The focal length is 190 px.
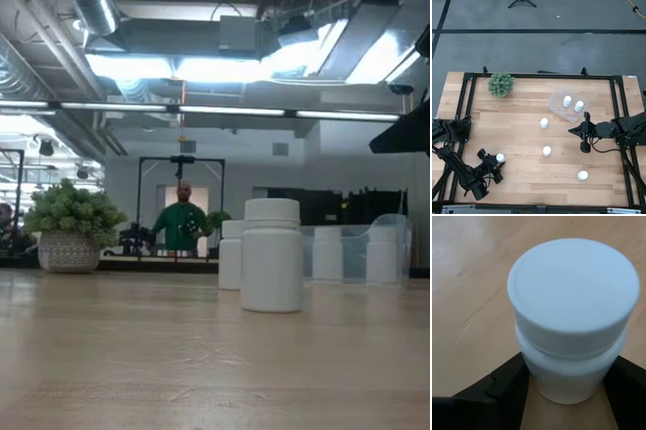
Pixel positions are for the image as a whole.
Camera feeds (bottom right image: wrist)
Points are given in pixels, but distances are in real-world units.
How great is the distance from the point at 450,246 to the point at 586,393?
19.6 cm

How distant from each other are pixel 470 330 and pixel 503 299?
0.036m

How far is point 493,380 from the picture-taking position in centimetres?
6.8

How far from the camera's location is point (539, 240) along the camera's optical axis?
7.81 inches

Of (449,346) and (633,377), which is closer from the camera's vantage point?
(633,377)

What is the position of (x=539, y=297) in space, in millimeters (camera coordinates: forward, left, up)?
(59, 0, 8)

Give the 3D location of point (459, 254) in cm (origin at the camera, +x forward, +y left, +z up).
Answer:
(19.3, 7.9, 6.8)

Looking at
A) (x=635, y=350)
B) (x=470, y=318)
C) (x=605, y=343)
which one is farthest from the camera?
(x=470, y=318)

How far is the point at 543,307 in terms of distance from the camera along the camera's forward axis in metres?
0.057

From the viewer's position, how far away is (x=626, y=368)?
0.078 meters

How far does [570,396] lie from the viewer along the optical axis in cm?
9.3

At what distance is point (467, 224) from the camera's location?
0.223 m

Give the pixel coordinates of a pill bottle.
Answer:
(572, 313)

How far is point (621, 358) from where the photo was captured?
0.089 m

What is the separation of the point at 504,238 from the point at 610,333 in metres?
0.183

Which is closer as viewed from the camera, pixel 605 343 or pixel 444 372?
pixel 605 343

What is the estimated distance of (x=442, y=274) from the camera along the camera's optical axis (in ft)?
0.584

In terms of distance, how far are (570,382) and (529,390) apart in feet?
0.155
